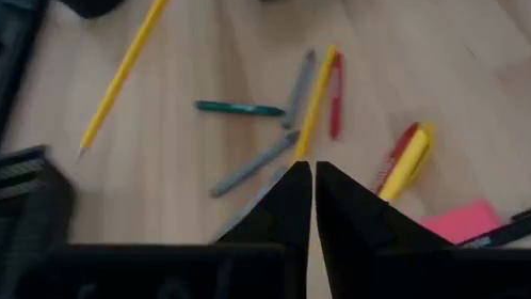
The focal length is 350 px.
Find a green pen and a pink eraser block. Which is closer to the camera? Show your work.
Green pen: pixel (205, 106), depth ~ 32.4 cm
Pink eraser block: pixel (472, 219), depth ~ 22.5 cm
Depths: 22.5 < 32.4
Closer to the camera: pink eraser block
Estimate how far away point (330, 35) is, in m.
0.34
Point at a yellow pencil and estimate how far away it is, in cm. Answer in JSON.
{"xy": [323, 75], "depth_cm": 31.2}
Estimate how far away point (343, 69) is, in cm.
31.9
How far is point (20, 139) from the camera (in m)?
0.36
